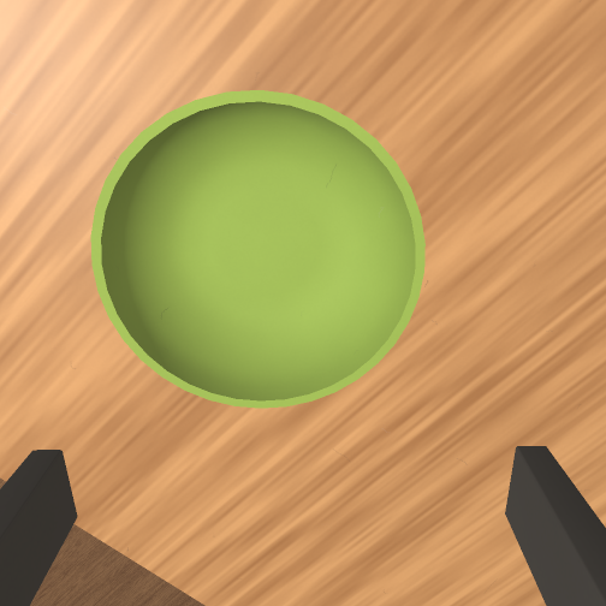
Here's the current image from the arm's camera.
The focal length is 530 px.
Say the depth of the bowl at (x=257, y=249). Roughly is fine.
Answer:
Close to 7 in.
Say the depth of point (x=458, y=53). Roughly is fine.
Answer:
Close to 7 in.
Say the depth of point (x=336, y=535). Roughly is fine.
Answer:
Close to 10 in.
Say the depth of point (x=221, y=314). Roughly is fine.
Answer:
Close to 8 in.
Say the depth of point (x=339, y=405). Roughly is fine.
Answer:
Close to 9 in.
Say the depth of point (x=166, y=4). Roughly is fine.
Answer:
Close to 6 in.
